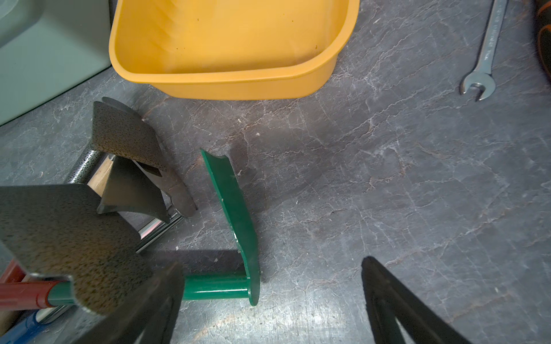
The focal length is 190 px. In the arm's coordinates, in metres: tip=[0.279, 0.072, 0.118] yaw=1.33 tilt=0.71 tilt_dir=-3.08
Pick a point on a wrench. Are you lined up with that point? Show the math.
Wrench: pixel (479, 79)
Where the gripper would land if lowered straight down: (298, 242)
Gap right in the picture ≈ 0.171 m
Gap up in the picture ≈ 0.141 m
Picture right, in the arm's axes = (cos(yaw), sin(yaw)) = (cos(1.33), sin(1.33)) = (0.238, 0.971)
Picture up, in the arm's axes = (-sin(yaw), cos(yaw)) = (-0.971, 0.238)
Move = gap right · picture right + gap up · picture up = 0.171 · (0.238, 0.971) + 0.141 · (-0.971, 0.238) = (-0.096, 0.200) m
Goal = tip + move = (0.279, 0.072) + (-0.096, 0.200) = (0.183, 0.272) m
Length of the move = √((-0.096)² + 0.200²) = 0.222 m
Lined up (within 0.02 m)? 0.222 ≥ 0.02, so no
